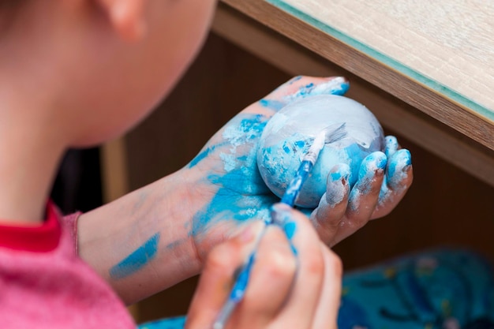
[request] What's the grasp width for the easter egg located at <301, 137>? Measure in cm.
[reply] approx. 8cm
